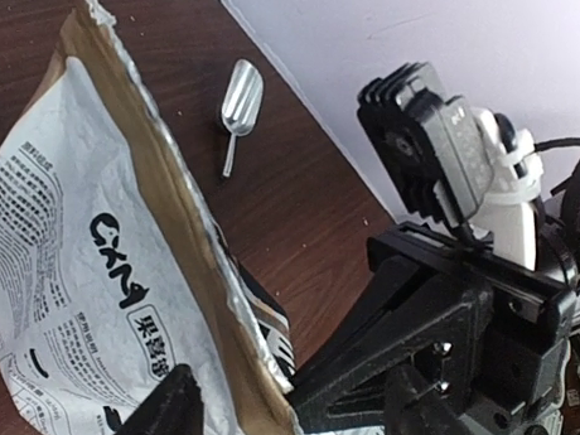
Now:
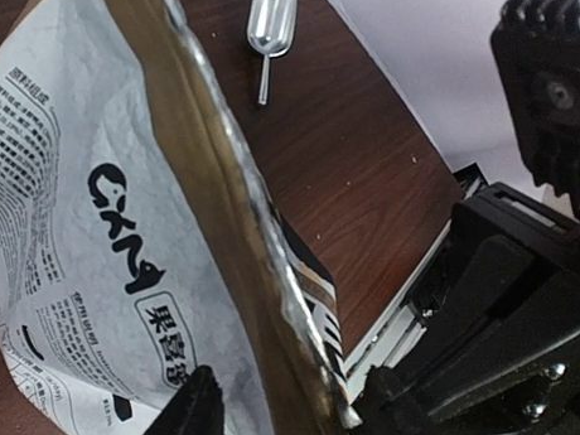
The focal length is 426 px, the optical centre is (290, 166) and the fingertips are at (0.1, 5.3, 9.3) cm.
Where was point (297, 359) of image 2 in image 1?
[243, 342]
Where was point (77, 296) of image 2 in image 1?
[81, 316]
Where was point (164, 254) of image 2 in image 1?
[148, 276]
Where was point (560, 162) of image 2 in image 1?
[416, 192]
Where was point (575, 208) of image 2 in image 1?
[449, 229]
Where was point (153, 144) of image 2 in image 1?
[138, 198]
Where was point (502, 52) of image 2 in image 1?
[366, 123]
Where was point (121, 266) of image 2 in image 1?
[116, 288]
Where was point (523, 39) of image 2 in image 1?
[373, 113]
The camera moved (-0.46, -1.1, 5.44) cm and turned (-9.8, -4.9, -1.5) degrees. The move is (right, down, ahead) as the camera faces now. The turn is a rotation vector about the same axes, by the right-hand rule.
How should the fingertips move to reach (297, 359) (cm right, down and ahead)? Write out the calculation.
Same point in image 1: (243, 342)
Lens distortion: large, but it has little effect on this depth
Corrected for the turn = (243, 342) rotated by (9.8, 4.9, 1.5) degrees = (278, 260)
Parallax in y = 260 − 359 = -99 px
Pixels from centre = 260 − 166 = 94 px
Depth = (focal length × move down − pixels from centre × move ahead) / parallax = (426 × (-1.1) − 94 × 5.44) / (-99) = (-468.6 − 511.36) / (-99) = -979.96 / (-99) = 9.9 cm
Right of the camera ≈ 0.2 cm
Down from the camera ≈ 4.8 cm
From the fingertips = (right, down, depth) − fingertips = (0.2, 4.8, 9.9) − (0.1, 5.3, 9.3) = (0.1, -0.5, 0.6) cm
Between the fingers? maybe
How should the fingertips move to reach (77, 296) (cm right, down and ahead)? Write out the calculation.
Same point in image 1: (81, 316)
Lens distortion: too large to triangulate
Estimated depth ≈ 14.6 cm
Right of the camera ≈ -8.3 cm
Down from the camera ≈ 5.0 cm
From the fingertips = (right, down, depth) − fingertips = (-8.3, 5.0, 14.6) − (0.1, 5.3, 9.3) = (-8.4, -0.3, 5.3) cm
Between the fingers? no
